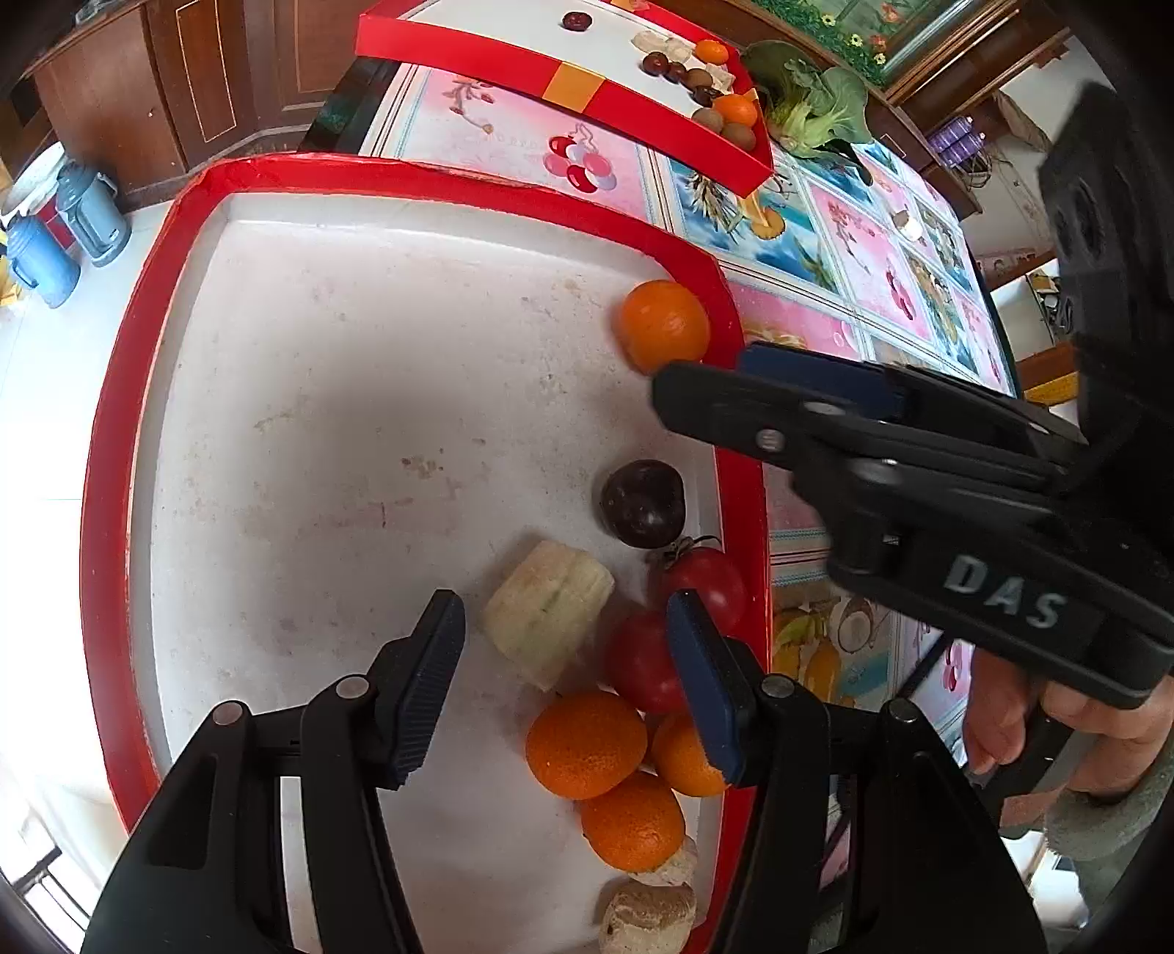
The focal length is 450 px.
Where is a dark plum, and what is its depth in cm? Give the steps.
Location: (643, 503)
Endpoints: (640, 459), (640, 549)
Span in pixels = 549 - 459 = 90 px
Physical span ≈ 2.8 cm
Depth = focal length · physical span / span in pixels = 450 · 2.8 / 90 = 14.0 cm
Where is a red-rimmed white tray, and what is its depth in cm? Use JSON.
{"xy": [412, 177], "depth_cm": 11.8}
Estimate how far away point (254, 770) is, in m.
0.05
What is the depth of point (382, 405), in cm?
12.7
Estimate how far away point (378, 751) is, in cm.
6.2
